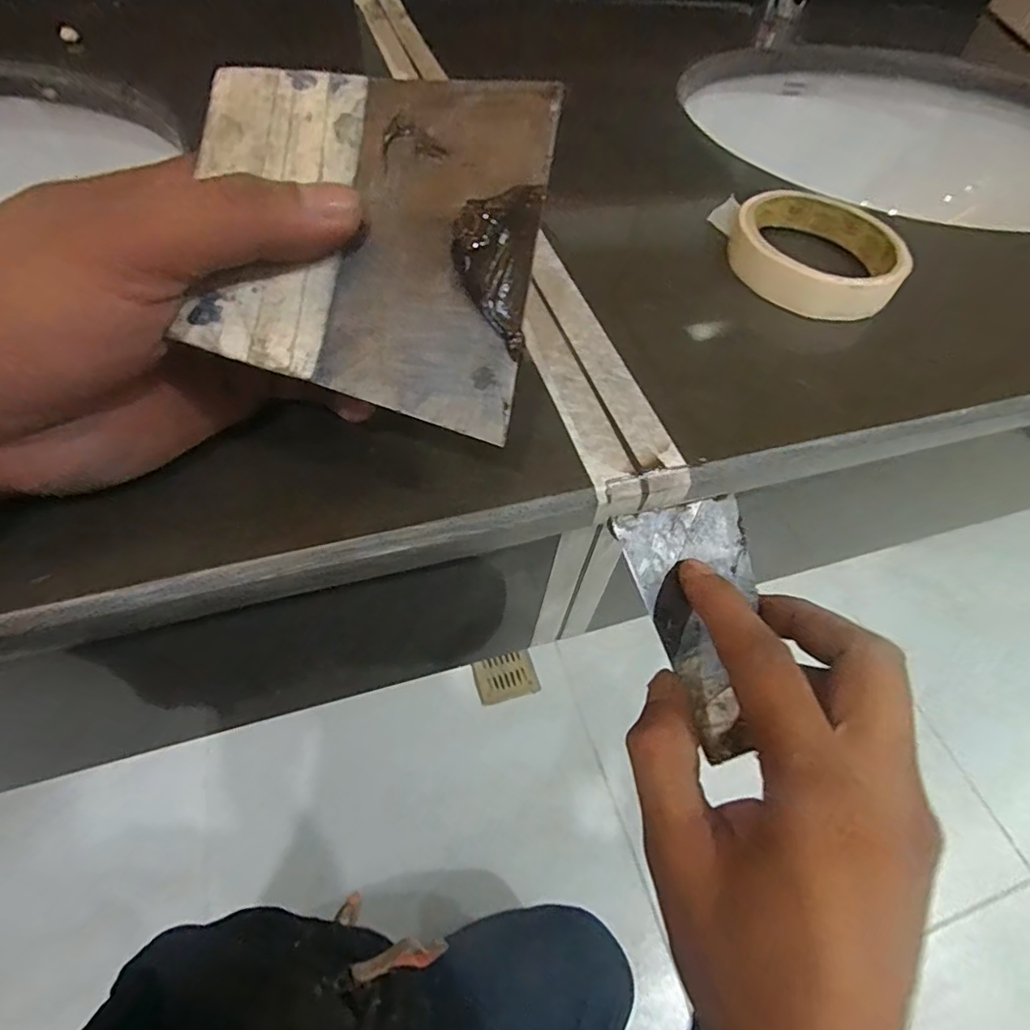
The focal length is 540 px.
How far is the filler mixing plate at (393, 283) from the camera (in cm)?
15.3
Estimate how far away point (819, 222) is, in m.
0.275
